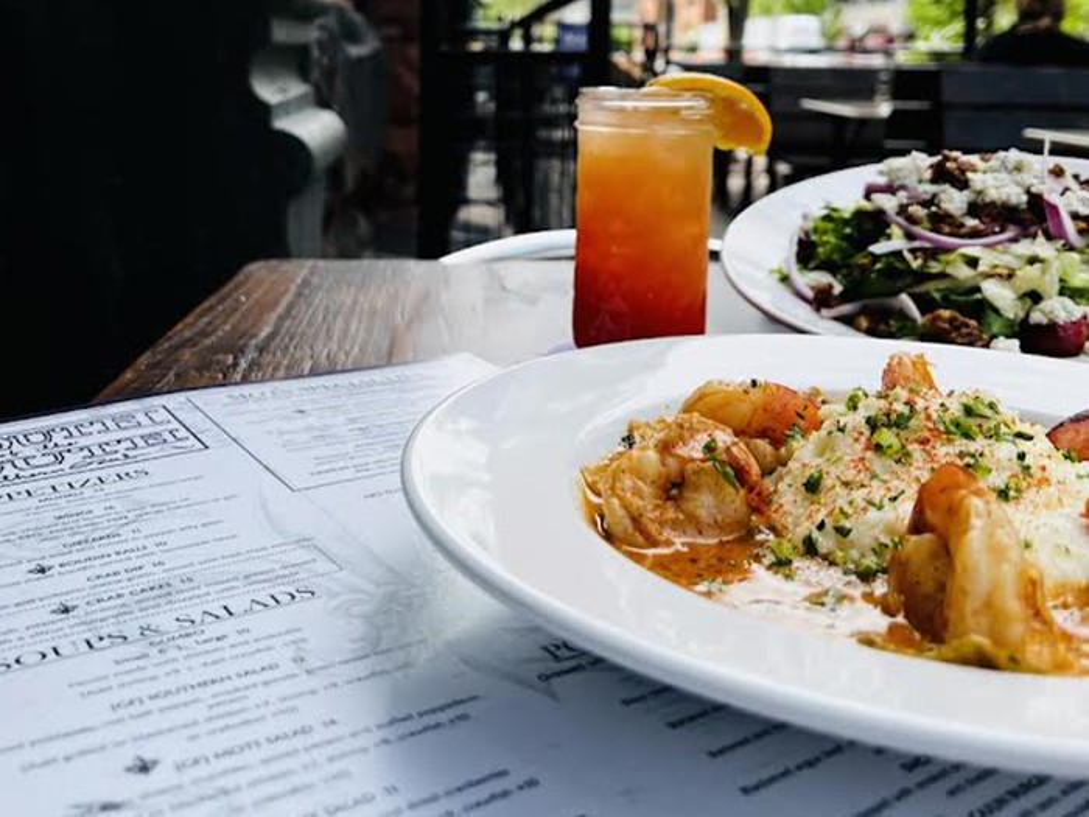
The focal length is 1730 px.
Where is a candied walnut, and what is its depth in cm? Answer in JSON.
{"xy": [951, 329], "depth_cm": 78.9}
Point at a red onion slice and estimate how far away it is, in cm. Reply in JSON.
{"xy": [951, 240], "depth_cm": 86.1}
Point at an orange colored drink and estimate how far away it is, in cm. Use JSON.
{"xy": [640, 213], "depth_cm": 76.0}
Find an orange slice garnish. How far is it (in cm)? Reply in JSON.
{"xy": [725, 109], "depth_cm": 77.7}
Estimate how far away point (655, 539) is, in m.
0.559
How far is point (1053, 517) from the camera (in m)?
0.554
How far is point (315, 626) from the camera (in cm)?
53.2
